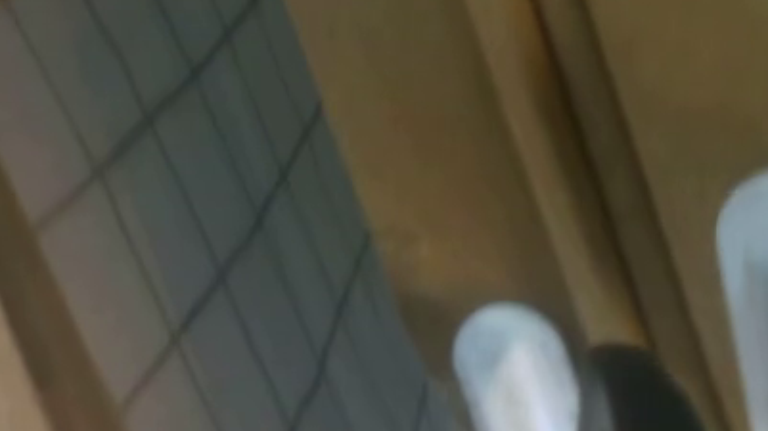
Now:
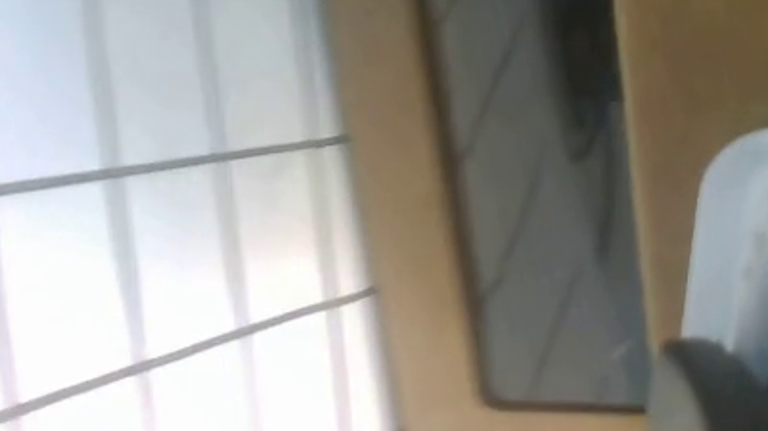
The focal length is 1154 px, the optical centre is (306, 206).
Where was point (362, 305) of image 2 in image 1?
out of view
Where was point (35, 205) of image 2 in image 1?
out of view
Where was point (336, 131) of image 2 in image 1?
out of view
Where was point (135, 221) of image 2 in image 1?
out of view
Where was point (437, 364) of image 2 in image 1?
out of view
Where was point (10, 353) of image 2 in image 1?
out of view
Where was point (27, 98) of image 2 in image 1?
out of view
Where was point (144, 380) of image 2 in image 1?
out of view
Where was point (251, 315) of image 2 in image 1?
out of view
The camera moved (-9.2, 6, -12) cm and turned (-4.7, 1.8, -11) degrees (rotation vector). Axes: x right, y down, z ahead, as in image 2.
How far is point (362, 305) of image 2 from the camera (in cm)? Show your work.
Match in image 1: out of view, so can't triangulate
Depth by eye ≈ 36.1 cm
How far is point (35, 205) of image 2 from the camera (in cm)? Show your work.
Match in image 1: out of view, so can't triangulate
Depth by eye ≈ 26.2 cm
